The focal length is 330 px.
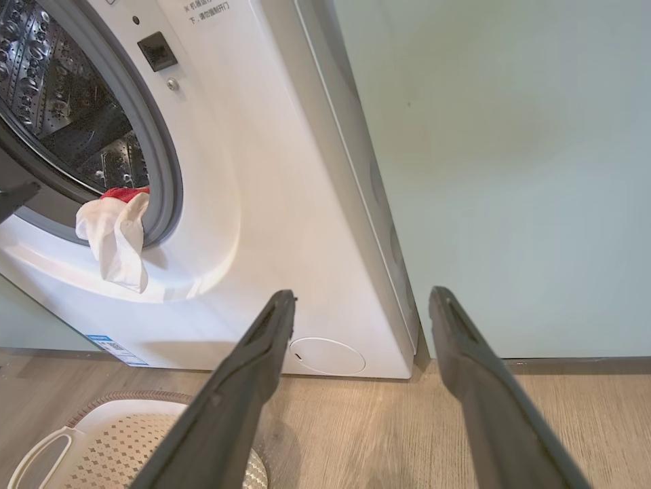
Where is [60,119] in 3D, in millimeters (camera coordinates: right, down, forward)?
(-415, -196, 540)

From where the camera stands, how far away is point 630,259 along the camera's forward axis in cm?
23.8

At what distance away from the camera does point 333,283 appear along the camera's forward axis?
34.6cm

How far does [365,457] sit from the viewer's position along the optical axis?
0.438m

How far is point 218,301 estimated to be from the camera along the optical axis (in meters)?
0.428

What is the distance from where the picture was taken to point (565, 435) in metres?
0.369

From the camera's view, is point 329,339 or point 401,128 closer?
point 401,128

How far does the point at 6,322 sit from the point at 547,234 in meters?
0.962

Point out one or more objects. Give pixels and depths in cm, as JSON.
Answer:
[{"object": "pale green cabinet", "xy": [570, 170], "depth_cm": 20.4}, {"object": "washer", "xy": [251, 170], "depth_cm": 26.8}, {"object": "basket", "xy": [128, 407], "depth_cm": 49.3}]

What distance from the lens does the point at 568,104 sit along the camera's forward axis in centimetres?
17.7

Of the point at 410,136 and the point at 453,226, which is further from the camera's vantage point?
the point at 453,226

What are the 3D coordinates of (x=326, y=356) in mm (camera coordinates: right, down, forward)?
(3, 159, 470)

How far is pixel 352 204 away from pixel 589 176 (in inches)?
6.76

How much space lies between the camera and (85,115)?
558mm

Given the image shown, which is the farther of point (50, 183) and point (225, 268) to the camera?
point (50, 183)

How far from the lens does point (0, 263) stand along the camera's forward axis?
0.505 m

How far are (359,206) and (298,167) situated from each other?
61 mm

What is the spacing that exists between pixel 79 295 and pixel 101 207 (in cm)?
20.7
